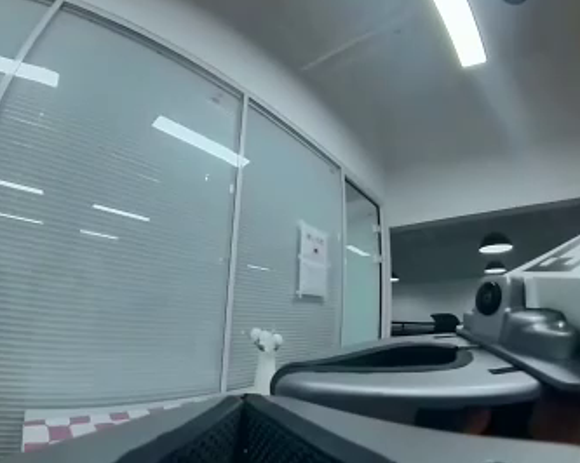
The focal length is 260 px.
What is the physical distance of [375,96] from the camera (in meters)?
2.425

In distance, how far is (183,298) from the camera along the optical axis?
968 millimetres

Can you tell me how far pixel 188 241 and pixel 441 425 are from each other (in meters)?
1.069

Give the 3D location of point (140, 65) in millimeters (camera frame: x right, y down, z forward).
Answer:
(-638, -780, 979)

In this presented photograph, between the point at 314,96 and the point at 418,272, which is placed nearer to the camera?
the point at 314,96

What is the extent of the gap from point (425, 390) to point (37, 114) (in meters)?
1.165

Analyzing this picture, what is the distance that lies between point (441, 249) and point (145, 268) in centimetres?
533.4

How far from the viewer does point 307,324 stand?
156.5 centimetres

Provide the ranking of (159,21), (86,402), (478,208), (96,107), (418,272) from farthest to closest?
(418,272) → (478,208) → (159,21) → (96,107) → (86,402)

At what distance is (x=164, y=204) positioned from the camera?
0.975 m

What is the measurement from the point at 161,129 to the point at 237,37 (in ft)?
3.354

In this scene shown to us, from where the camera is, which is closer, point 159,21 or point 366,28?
point 159,21

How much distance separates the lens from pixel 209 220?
1.134 metres

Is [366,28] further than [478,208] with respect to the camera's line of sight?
No

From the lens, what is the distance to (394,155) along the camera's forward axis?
10.022 feet

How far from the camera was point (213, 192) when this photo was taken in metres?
1.176

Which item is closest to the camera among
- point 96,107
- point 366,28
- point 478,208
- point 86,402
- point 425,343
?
point 425,343

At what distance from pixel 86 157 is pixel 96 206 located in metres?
0.188

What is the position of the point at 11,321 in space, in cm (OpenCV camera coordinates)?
(-81.4, 25.1, 48.3)

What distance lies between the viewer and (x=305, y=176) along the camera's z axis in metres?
1.800

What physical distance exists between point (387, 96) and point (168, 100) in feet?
6.949

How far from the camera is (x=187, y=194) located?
1.066 meters

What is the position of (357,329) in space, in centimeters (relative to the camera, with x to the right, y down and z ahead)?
(59.4, 81.9, 214.9)
